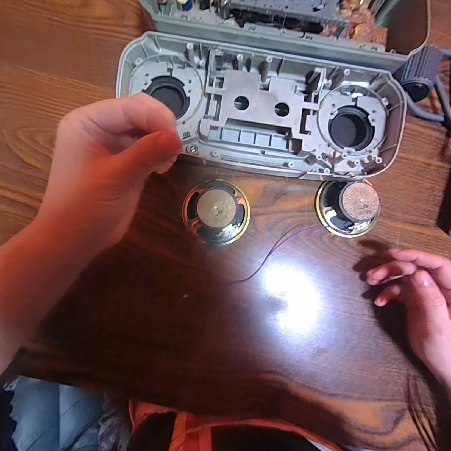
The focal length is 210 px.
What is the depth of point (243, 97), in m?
0.208
